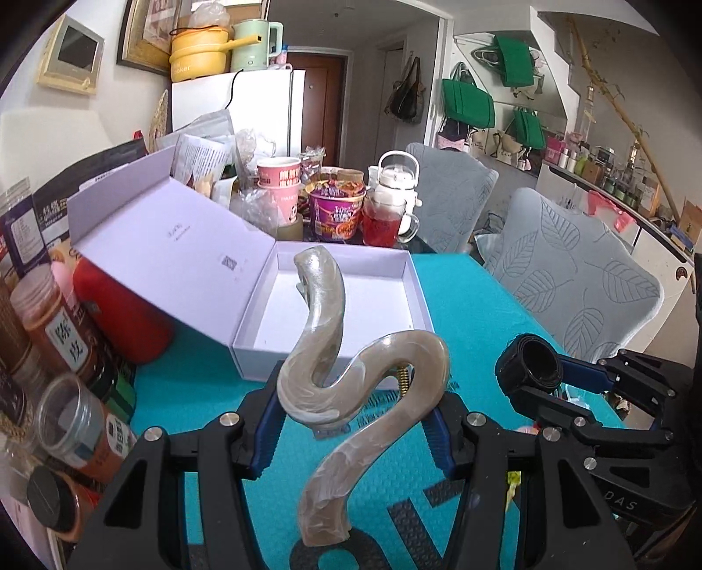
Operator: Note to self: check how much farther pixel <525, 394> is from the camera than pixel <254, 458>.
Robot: approx. 0.056 m
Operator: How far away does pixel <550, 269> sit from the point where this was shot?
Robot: approx. 0.477 m
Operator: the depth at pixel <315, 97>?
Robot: approx. 3.004 m
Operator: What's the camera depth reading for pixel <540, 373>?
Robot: approx. 0.135 m
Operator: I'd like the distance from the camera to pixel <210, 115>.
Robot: approx. 0.429 m
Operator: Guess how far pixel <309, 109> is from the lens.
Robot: approx. 3.099 m
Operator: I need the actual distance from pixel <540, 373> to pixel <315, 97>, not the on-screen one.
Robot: approx. 4.093 m
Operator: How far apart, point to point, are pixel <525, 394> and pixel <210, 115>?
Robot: approx. 0.677 m
